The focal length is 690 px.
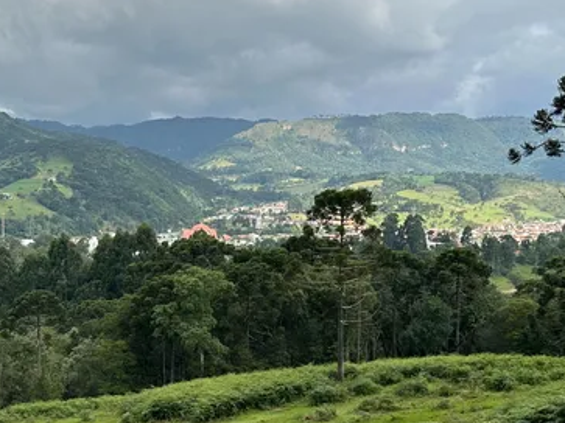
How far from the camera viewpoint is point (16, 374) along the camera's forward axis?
202 ft

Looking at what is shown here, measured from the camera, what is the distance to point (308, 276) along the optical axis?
48.4 meters

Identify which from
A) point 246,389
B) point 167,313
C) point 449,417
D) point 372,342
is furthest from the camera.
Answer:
point 372,342

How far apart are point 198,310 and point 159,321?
12.2ft

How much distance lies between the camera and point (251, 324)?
227 feet

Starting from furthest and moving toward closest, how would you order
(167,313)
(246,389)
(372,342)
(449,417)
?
(372,342) → (167,313) → (246,389) → (449,417)

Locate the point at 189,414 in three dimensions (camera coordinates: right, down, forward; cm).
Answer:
(-549, 1187, 3883)

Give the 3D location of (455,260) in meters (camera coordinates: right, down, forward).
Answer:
(16.72, 5.08, 69.78)

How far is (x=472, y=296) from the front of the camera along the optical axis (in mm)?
72012

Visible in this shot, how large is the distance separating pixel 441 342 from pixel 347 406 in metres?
36.7

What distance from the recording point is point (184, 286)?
199 feet

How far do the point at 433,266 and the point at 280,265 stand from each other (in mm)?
16279

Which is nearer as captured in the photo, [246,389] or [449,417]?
[449,417]

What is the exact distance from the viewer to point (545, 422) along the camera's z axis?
2412 centimetres

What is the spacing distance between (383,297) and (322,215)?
97.6ft

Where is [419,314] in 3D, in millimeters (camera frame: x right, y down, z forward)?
(13520, 10664, 70600)

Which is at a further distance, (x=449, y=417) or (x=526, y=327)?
(x=526, y=327)

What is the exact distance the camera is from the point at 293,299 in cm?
6798

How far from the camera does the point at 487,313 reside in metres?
71.4

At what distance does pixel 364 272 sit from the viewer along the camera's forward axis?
47975mm

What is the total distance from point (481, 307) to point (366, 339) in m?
12.1

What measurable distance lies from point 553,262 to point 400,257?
565 inches

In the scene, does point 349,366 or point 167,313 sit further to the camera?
point 167,313
